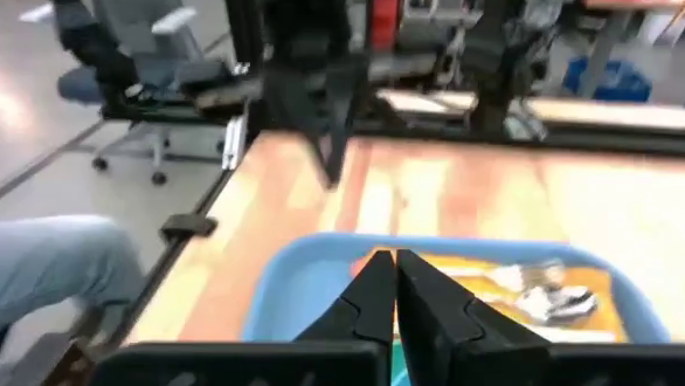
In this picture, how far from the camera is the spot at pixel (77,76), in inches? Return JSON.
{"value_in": 67.1}
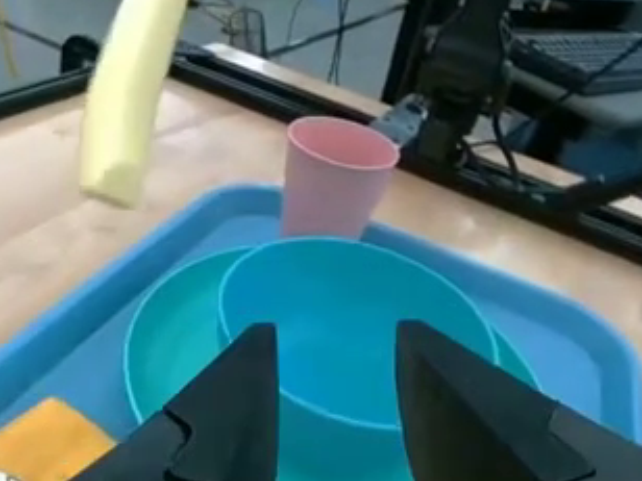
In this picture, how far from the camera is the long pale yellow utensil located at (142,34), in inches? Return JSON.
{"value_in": 6.2}
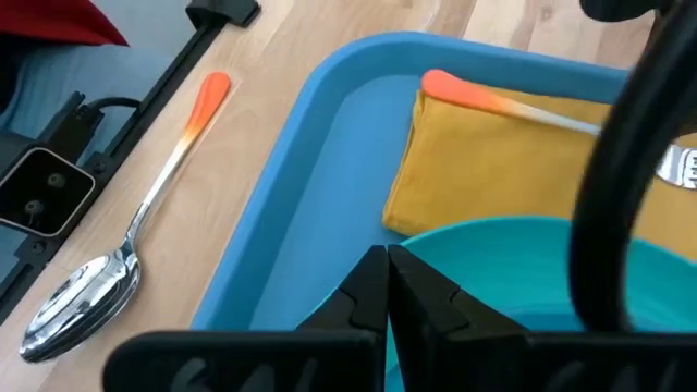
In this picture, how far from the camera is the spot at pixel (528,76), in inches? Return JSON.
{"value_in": 8.8}
